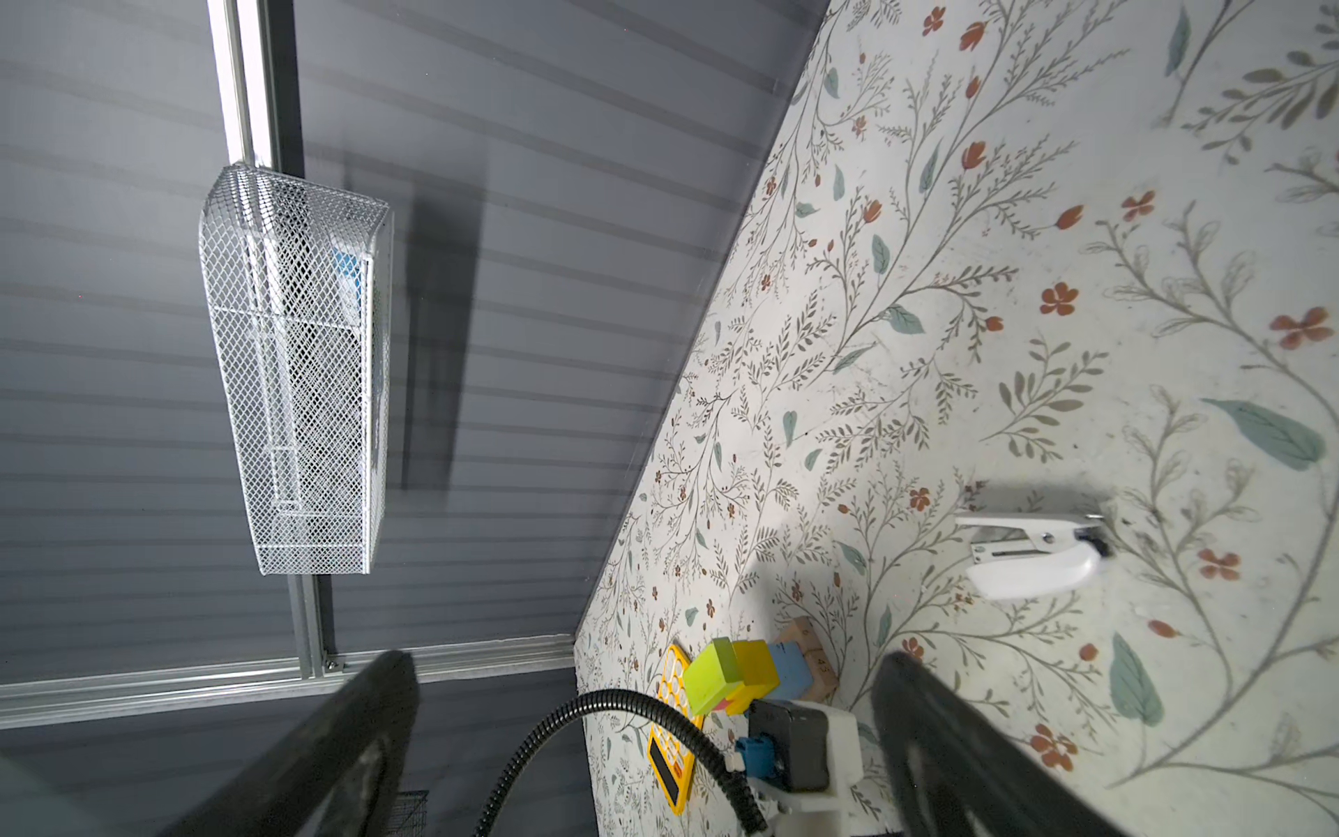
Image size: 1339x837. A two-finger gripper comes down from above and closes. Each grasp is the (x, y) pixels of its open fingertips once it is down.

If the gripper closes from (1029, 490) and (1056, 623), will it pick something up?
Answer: Yes

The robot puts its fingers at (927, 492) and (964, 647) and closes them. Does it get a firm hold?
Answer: No

